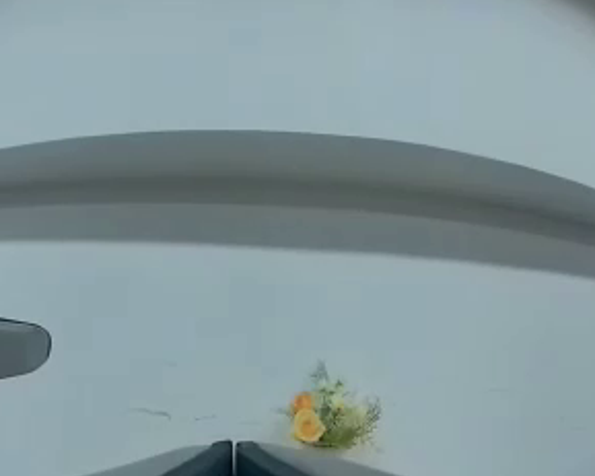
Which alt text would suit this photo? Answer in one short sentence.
A small bunch of orange and yellow flowers with greenery lies just beyond a gripper's dark tips on a pale surface, with a curved grey band behind.
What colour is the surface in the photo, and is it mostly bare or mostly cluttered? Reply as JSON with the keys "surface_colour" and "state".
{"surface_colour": "pale bluish grey", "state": "mostly bare"}
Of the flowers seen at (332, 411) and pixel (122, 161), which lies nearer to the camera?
the flowers seen at (332, 411)
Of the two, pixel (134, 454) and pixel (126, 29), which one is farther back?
pixel (126, 29)
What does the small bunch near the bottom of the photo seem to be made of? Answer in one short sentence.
It seems to be made of orange and yellow blooms with green sprigs.
